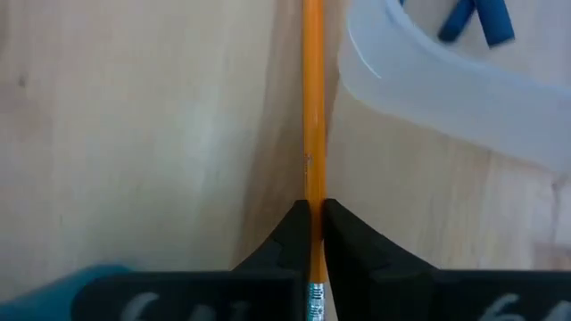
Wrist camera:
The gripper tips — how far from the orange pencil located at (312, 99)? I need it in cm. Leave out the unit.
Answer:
4.2
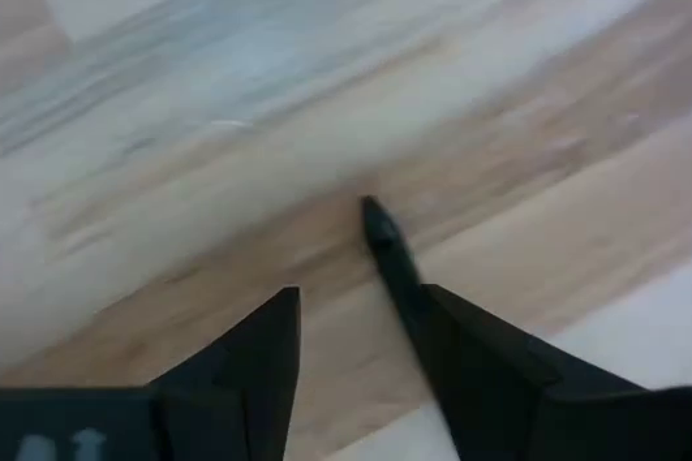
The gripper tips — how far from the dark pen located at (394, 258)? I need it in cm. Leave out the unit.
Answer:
1.8
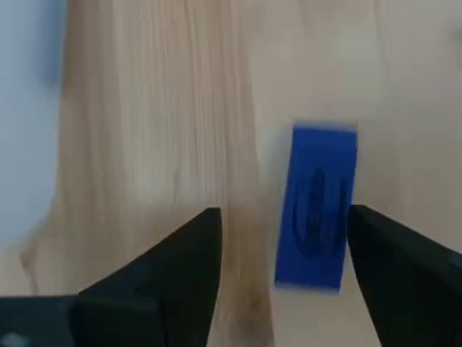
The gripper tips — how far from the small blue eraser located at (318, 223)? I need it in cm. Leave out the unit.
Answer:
1.0
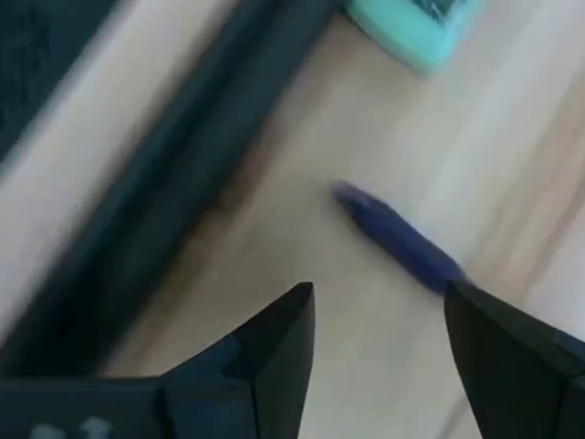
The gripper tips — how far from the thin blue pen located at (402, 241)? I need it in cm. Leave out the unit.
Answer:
1.8
